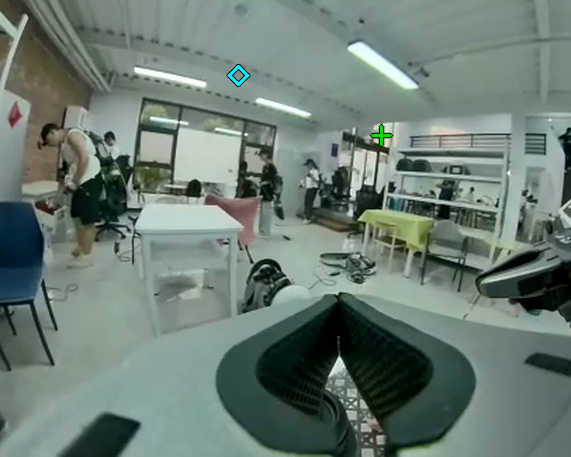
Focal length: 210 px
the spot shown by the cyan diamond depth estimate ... 3.00m.
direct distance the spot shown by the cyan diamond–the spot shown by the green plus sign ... 3.81m.
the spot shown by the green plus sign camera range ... 4.78m.
